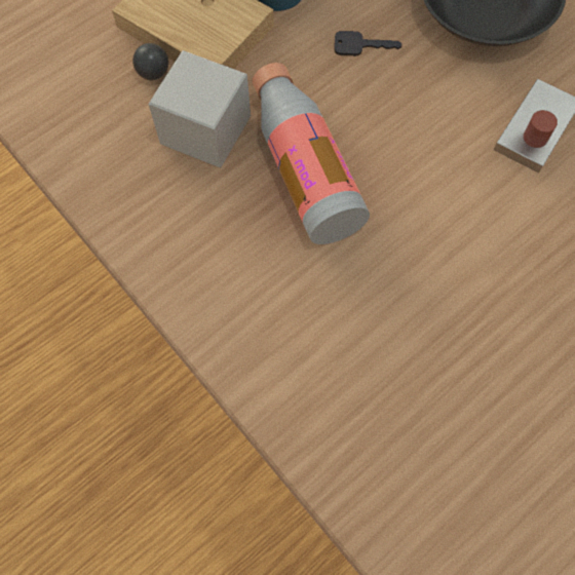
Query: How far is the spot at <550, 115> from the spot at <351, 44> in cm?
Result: approximately 17.8 centimeters
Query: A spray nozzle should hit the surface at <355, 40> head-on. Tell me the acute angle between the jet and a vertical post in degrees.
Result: approximately 0 deg
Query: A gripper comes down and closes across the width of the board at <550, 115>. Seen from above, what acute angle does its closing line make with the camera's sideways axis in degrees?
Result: approximately 34 deg
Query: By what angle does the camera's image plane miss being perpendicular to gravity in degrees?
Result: approximately 23 deg
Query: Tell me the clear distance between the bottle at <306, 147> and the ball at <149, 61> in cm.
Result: approximately 7.5 centimeters
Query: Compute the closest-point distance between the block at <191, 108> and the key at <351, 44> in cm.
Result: approximately 9.6 centimeters
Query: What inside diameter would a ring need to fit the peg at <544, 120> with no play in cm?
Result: approximately 2.0 centimeters
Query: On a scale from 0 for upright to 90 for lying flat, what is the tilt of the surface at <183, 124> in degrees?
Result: approximately 0 deg
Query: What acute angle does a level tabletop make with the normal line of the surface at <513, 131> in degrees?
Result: approximately 90 deg
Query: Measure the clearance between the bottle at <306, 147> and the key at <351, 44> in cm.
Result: approximately 5.9 centimeters
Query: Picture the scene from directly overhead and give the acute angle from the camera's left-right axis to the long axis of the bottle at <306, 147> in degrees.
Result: approximately 69 deg
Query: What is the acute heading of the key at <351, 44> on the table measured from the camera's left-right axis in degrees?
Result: approximately 3 deg
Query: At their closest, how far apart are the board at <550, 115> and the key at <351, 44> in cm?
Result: approximately 11.3 centimeters
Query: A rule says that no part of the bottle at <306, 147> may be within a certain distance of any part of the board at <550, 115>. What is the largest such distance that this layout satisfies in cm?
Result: approximately 12.4 centimeters
